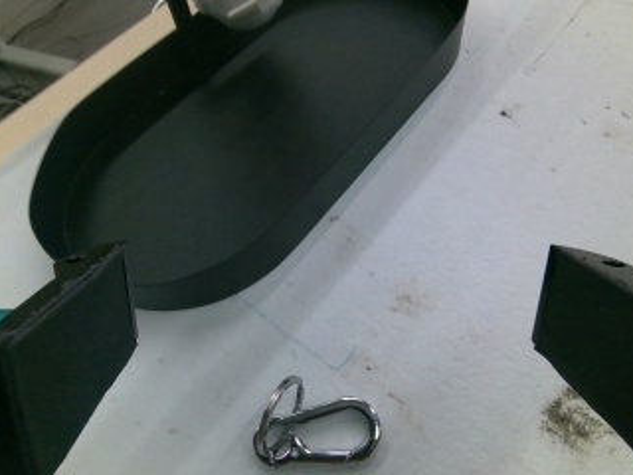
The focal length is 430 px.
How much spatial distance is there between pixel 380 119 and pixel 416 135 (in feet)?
0.115

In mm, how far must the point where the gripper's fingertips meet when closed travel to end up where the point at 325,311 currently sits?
82

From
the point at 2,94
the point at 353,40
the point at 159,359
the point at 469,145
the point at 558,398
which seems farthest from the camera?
the point at 2,94

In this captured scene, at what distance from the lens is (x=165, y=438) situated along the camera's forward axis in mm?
169

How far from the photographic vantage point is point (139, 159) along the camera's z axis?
0.251 m

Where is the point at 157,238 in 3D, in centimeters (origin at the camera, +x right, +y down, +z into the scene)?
(-8.4, 0.1, 22.0)

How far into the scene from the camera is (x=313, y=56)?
285 mm

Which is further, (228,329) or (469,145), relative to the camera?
(469,145)

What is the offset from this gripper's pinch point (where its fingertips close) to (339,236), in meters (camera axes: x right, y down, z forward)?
(0.007, -0.007, 0.097)

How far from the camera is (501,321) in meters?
0.181

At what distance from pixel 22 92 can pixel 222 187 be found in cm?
152.8

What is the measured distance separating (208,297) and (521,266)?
139 mm

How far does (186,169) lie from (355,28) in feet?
0.506

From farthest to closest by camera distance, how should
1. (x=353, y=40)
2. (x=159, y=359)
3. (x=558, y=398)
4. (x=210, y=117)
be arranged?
1. (x=353, y=40)
2. (x=210, y=117)
3. (x=159, y=359)
4. (x=558, y=398)

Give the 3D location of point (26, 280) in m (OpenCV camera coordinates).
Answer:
(-0.156, 0.023, 0.220)

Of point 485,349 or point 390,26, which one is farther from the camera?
point 390,26

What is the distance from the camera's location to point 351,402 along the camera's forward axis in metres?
0.169

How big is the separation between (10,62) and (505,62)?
170.5 cm

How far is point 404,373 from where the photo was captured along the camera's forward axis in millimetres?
174

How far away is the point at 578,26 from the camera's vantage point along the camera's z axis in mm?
271

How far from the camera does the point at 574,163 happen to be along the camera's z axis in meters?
0.219

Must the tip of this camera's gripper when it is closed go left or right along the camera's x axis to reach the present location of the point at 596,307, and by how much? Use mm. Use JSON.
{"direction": "right", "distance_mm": 49}

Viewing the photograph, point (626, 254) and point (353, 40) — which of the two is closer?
point (626, 254)

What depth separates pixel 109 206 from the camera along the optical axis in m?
0.234

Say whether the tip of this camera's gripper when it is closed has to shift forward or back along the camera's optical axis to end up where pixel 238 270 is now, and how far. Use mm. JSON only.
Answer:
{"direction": "forward", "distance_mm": 73}

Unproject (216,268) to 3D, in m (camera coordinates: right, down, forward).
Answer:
(-0.042, 0.013, 0.178)

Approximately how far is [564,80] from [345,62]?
0.418 feet
